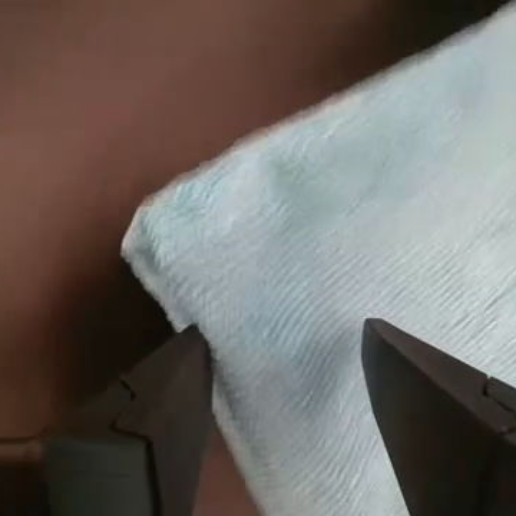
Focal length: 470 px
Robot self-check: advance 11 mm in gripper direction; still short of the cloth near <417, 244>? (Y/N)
Y.
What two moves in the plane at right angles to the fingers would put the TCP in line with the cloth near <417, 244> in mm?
Right 36 mm, then up 17 mm.
